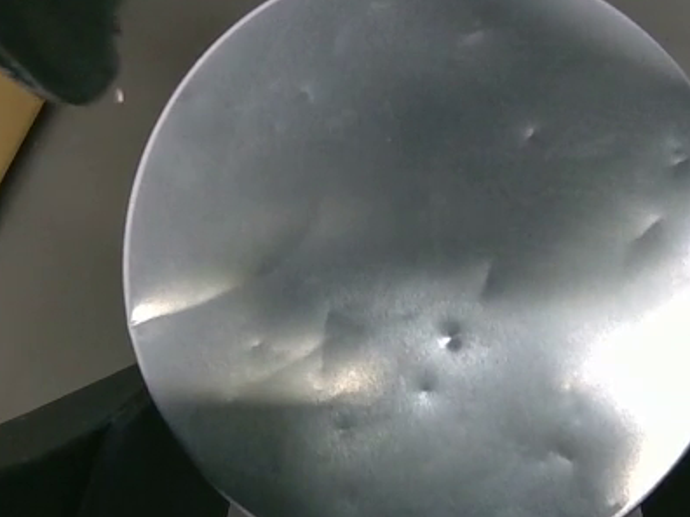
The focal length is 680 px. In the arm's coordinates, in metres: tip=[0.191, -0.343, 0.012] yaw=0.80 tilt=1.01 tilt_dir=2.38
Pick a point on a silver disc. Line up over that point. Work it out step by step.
Silver disc: pixel (438, 242)
Going straight down, the gripper lands at: (433, 327)
Gap right in the image ≈ 0.002 m
Gap up in the image ≈ 0.009 m
Image right, in the arm's axes = (cos(yaw), sin(yaw)) = (cos(0.80), sin(0.80)) = (0.697, 0.717)
Image up, in the arm's axes = (-sin(yaw), cos(yaw)) = (-0.717, 0.697)
Move = gap right · image right + gap up · image up = 0.002 · (0.697, 0.717) + 0.009 · (-0.717, 0.697) = (-0.005, 0.008) m
Goal = tip + move = (0.191, -0.343) + (-0.005, 0.008) = (0.186, -0.335) m
Distance to move = √((-0.005)² + 0.008²) = 0.009 m
Lined up before the move (within 0.02 m)? 0.009 < 0.02, so yes
